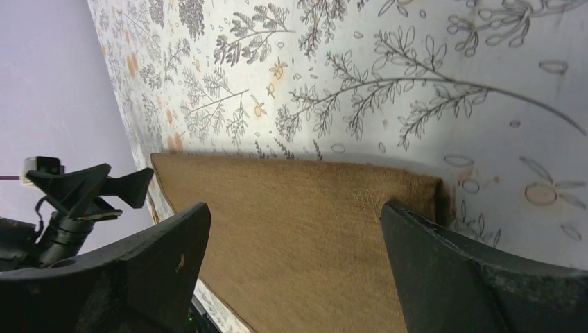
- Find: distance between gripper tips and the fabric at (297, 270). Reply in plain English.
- Measured from the fingertips, the fabric at (297, 270) is 4.6 in away.
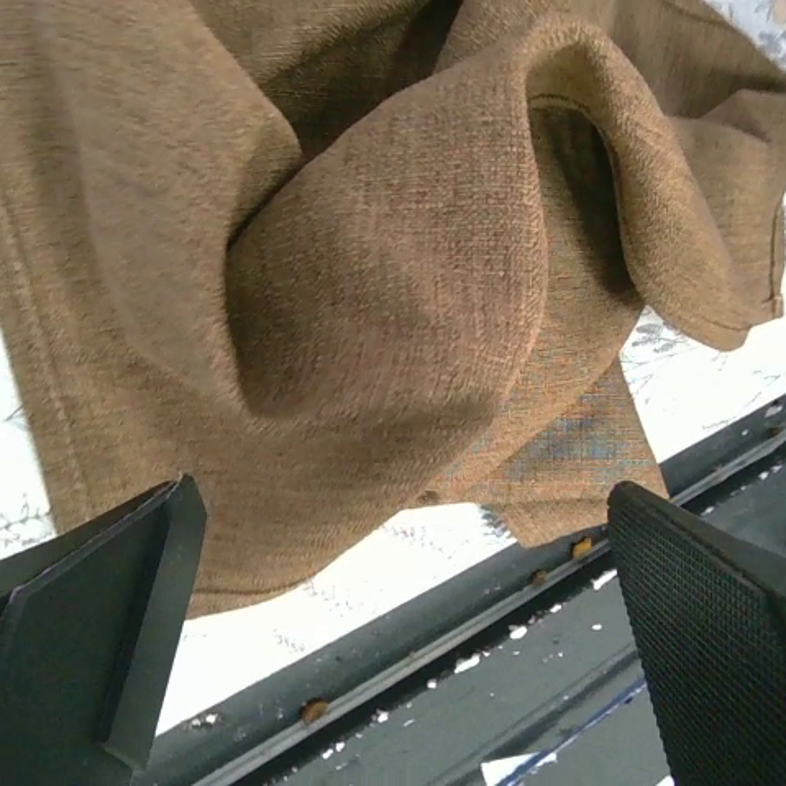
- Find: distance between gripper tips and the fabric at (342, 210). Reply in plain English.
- Measured from the fingertips, the fabric at (342, 210) is 2.3 in away.
